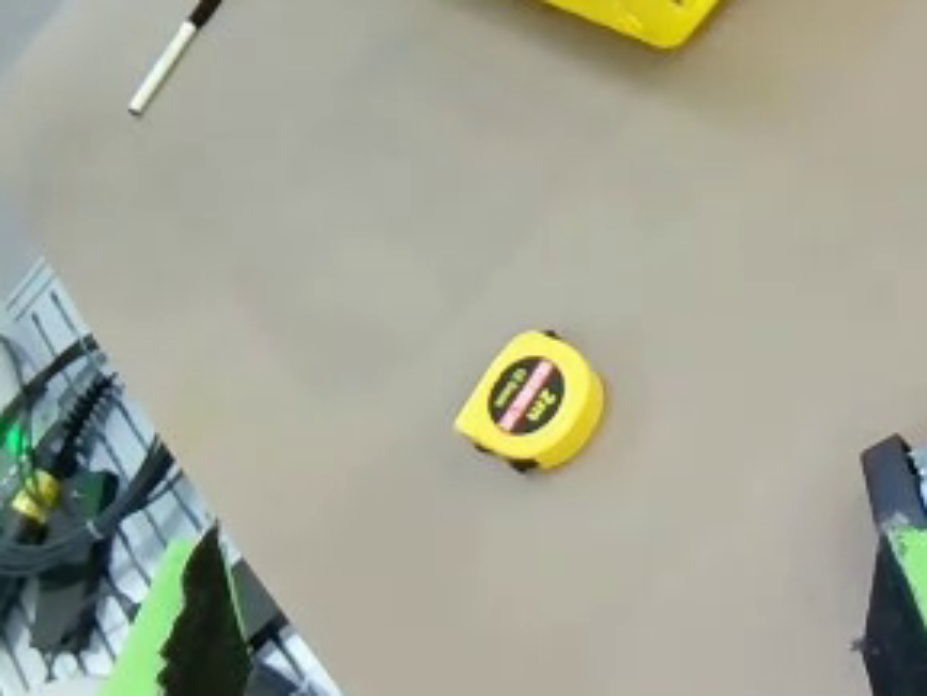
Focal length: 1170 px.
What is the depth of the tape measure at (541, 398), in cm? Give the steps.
Real size ≈ 5.8 cm
Endpoints: (501, 455), (576, 351)
Size in the image = √((576 − 501)² + (455 − 351)²) = 128 px
Distance = focal length × real size ÷ size in the image = 1170 × 5.8 ÷ 128 = 53.0 cm
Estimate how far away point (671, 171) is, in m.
0.58
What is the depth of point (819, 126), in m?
0.55
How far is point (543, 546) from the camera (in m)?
0.50
